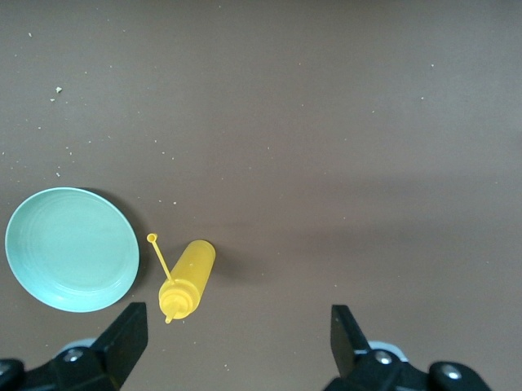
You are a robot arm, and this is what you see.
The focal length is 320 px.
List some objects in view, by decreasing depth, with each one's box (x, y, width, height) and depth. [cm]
turquoise plate: [5, 187, 134, 125], 49.0 cm
yellow squeeze bottle: [147, 233, 68, 90], 34.9 cm

